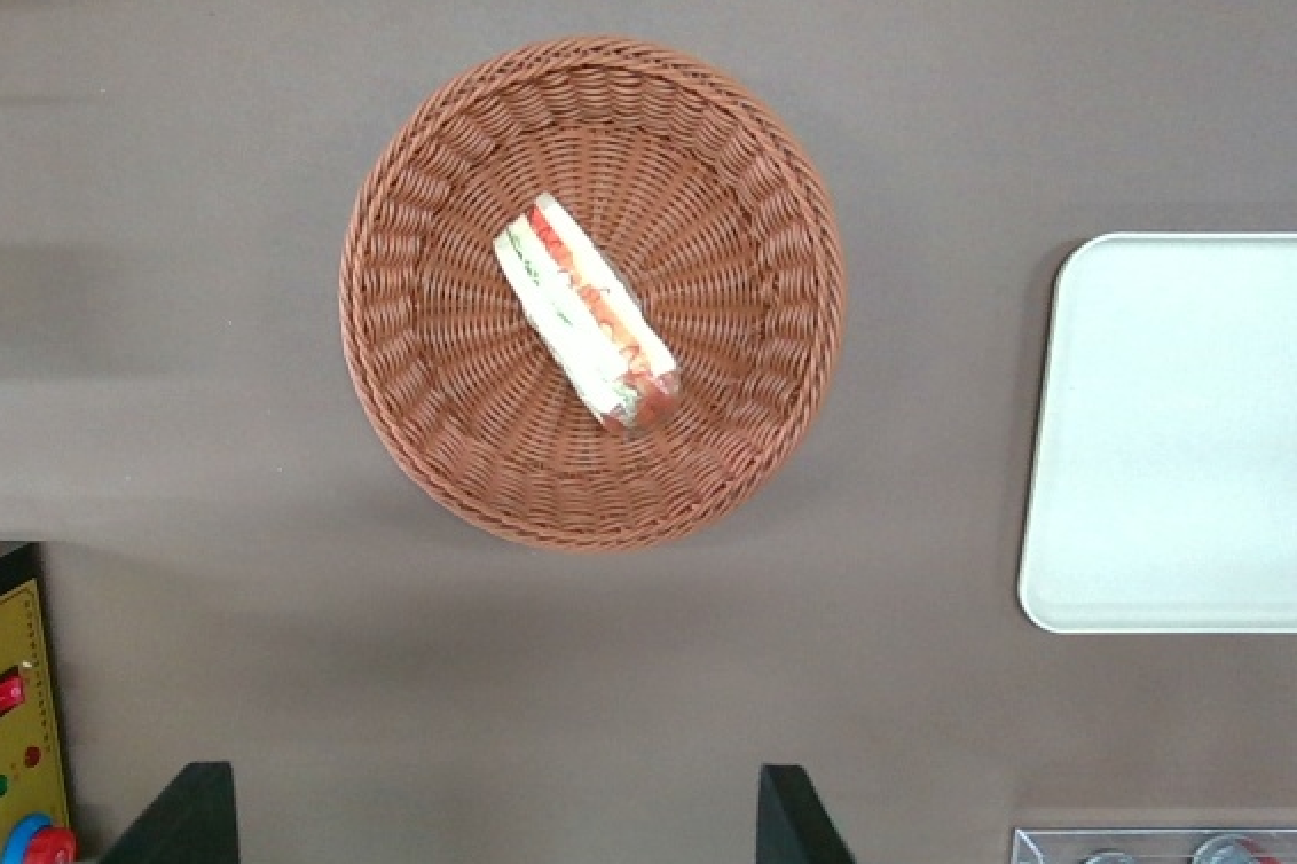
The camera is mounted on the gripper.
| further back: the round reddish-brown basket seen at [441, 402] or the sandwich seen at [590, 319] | round reddish-brown basket |
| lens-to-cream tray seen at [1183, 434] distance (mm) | 583 |
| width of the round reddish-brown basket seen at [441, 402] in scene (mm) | 291 |
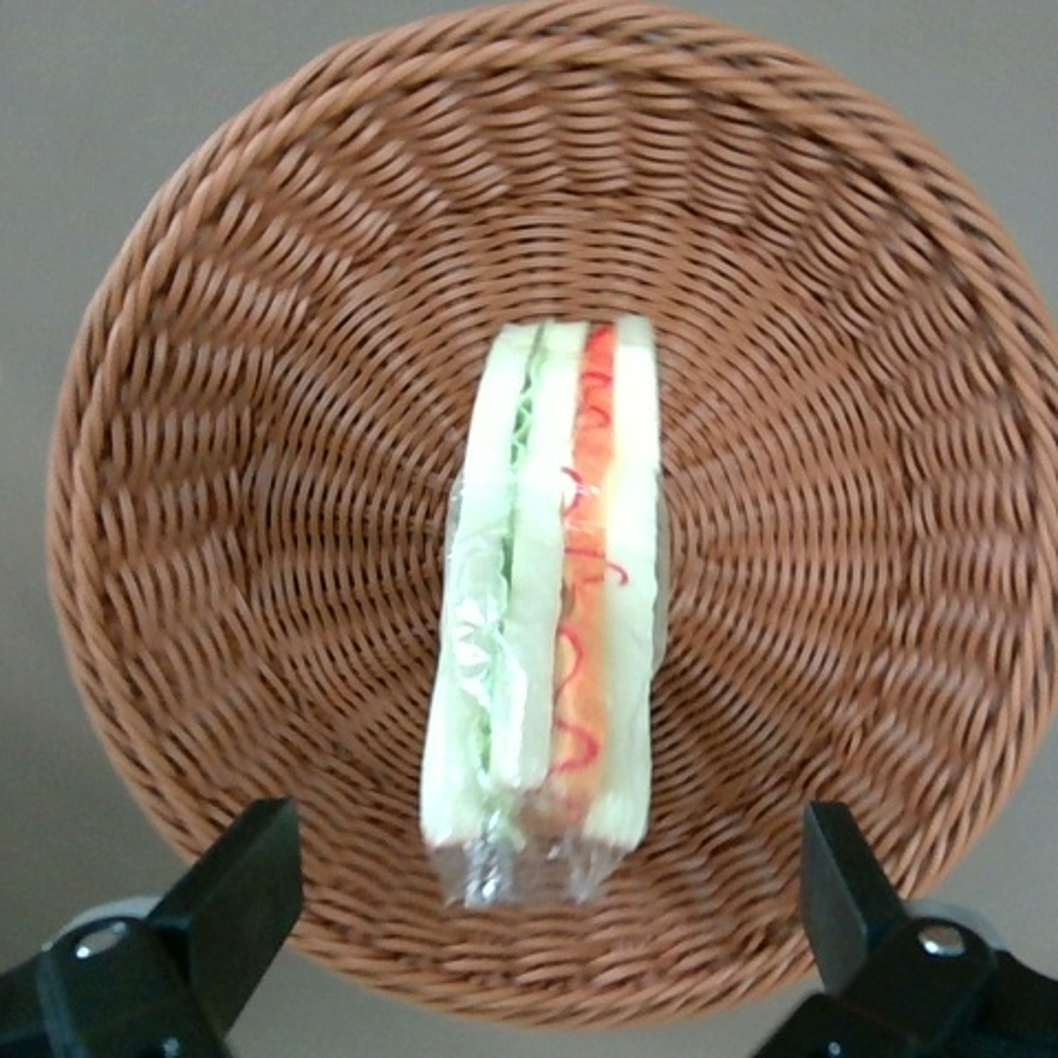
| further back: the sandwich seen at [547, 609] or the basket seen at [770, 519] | basket |
